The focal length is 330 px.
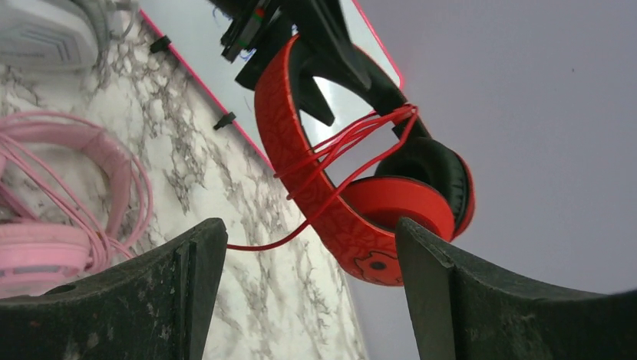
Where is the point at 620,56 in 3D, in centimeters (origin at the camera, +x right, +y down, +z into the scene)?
(40.0, -16.4, 43.5)

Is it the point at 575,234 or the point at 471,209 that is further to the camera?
the point at 575,234

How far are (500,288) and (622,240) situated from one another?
540mm

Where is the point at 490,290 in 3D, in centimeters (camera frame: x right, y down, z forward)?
(3.5, 2.2, 6.6)

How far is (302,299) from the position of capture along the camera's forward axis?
0.621m

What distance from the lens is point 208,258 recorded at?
0.126 m

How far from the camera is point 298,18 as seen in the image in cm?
20.9

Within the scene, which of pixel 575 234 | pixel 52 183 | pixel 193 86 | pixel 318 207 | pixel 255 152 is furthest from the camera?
pixel 255 152

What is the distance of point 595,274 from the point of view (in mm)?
470

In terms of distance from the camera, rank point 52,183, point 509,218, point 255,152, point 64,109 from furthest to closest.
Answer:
point 255,152
point 509,218
point 64,109
point 52,183

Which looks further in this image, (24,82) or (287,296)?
(287,296)

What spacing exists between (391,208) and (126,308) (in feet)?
0.469

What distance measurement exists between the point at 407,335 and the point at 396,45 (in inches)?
22.68

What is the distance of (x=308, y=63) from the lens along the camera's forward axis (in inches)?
9.31

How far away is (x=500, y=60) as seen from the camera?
1.729ft

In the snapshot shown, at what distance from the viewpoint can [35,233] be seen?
0.922 ft

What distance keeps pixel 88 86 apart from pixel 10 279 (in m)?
0.275

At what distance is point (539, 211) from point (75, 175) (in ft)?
2.128

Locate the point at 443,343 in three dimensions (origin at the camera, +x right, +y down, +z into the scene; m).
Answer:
(0.034, 0.045, 0.090)

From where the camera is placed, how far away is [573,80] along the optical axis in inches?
18.41

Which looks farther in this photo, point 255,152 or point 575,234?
point 255,152

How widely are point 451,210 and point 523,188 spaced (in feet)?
1.286

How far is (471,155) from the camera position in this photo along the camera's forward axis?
0.567m
